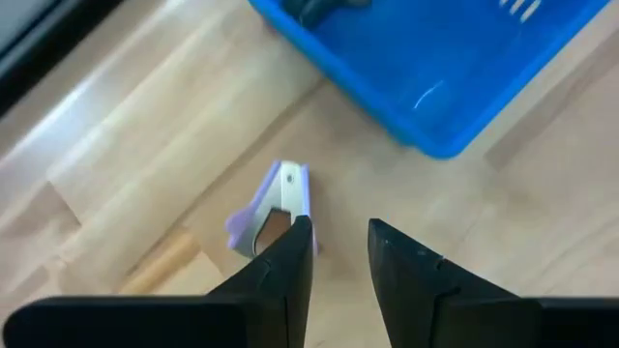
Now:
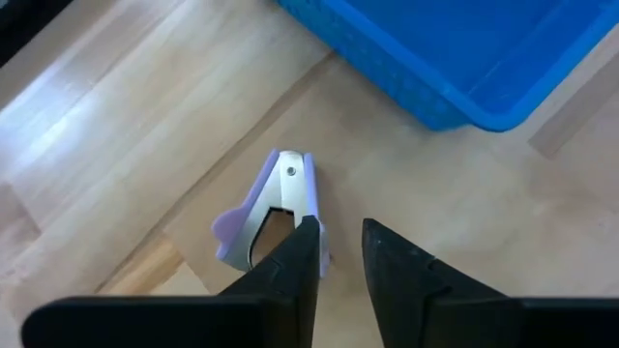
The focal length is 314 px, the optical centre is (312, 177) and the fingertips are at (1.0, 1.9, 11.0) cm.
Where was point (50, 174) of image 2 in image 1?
[87, 176]
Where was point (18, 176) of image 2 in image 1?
[60, 177]
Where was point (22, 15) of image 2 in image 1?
[65, 29]
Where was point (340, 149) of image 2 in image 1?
[331, 158]
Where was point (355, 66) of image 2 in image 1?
[343, 89]
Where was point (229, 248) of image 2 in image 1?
[238, 240]
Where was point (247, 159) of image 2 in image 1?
[252, 165]
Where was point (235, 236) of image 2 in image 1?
[243, 230]
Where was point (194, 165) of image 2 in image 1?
[208, 171]
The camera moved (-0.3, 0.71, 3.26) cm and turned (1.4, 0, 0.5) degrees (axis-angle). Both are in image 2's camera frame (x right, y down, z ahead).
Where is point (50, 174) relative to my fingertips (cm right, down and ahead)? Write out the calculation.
In image 1: (87, 176)
Lens distortion: small
Corrected for the turn = (87, 176) rotated by (-1.4, 0, -0.5) degrees = (87, 186)
Parallax in x = 87 − 50 = 37 px
Pixels from centre = 87 − 312 = -225 px
Depth = (focal length × move right − pixels from centre × move ahead) / parallax = (314 × (-0.3) − (-225) × 3.26) / 37 = (-94.2 − (-733.5)) / 37 = 639.3 / 37 = 17.3 cm
Right of the camera ≈ -14.6 cm
Down from the camera ≈ -0.2 cm
From the fingertips = (right, down, depth) − fingertips = (-14.6, -0.2, 17.3) − (1.0, 1.9, 11.0) = (-15.6, -2.1, 6.3) cm
Between the fingers? no
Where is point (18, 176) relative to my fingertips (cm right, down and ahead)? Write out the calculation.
In image 1: (60, 177)
Lens distortion: small
Corrected for the turn = (60, 177) rotated by (-1.4, 0, -0.5) degrees = (60, 187)
Parallax in x = 60 − 18 = 42 px
Pixels from centre = 60 − 312 = -252 px
Depth = (focal length × move right − pixels from centre × move ahead) / parallax = (314 × (-0.3) − (-252) × 3.26) / 42 = (-94.2 − (-821.52)) / 42 = 727.32 / 42 = 17.3 cm
Right of the camera ≈ -16.4 cm
Down from the camera ≈ -0.1 cm
From the fingertips = (right, down, depth) − fingertips = (-16.4, -0.1, 17.3) − (1.0, 1.9, 11.0) = (-17.4, -2.0, 6.3) cm
Between the fingers? no
